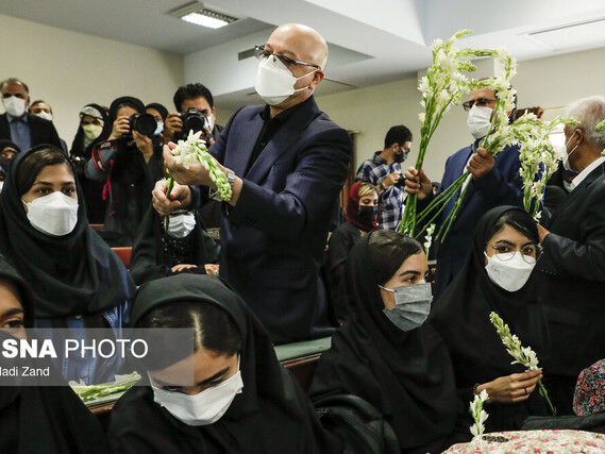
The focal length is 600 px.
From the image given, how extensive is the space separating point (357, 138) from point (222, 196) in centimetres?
858

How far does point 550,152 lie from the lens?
1.87 m

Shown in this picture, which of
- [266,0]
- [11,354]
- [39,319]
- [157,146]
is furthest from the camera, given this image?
[266,0]

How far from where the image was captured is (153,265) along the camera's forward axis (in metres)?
2.86

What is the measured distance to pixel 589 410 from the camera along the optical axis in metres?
1.46

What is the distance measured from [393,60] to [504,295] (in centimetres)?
618

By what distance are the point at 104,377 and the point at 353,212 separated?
2.78 m

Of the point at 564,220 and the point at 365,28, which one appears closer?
the point at 564,220

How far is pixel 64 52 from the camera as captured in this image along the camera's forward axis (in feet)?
25.4

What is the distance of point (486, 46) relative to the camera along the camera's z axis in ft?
22.0

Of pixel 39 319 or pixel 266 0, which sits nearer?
pixel 39 319

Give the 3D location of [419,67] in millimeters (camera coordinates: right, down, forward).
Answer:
(1602, -2186, 8211)

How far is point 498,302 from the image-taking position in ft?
6.51

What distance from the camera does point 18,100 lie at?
5226mm

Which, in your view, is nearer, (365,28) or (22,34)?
(365,28)

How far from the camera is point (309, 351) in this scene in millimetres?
1756

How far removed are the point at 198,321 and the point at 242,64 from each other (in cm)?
761

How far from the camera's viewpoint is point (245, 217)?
159 centimetres

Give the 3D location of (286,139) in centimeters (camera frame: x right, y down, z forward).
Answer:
(-5, -27, 184)

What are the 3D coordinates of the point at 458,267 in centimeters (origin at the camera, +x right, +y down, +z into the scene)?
(68, 18, 260)

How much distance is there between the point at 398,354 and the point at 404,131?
486 centimetres

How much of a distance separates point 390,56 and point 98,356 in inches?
257

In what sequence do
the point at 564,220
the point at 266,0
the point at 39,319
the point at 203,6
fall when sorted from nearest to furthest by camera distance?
the point at 39,319, the point at 564,220, the point at 266,0, the point at 203,6
